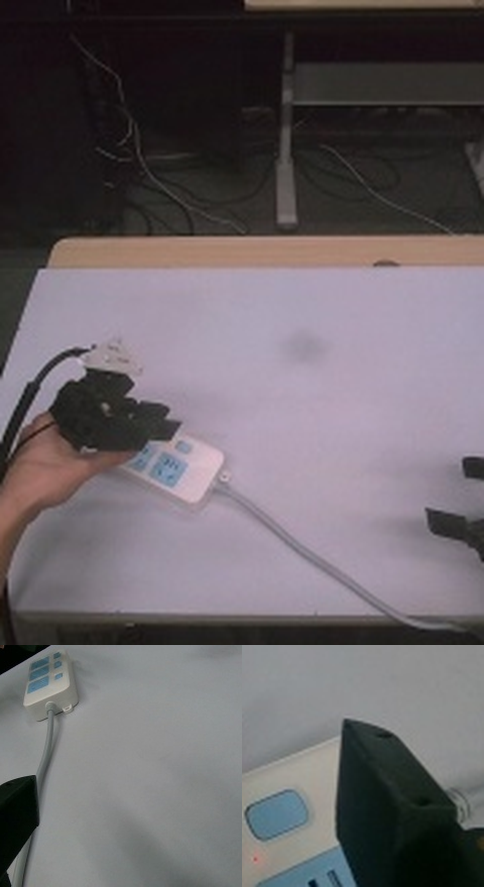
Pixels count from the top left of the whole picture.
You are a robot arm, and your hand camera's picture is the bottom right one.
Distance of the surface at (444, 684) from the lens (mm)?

232 millimetres

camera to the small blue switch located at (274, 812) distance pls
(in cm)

15.7 centimetres

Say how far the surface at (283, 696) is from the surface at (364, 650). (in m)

0.044 metres

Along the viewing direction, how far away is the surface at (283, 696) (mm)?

204 millimetres

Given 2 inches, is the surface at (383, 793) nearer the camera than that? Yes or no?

no

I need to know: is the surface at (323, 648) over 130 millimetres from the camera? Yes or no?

yes

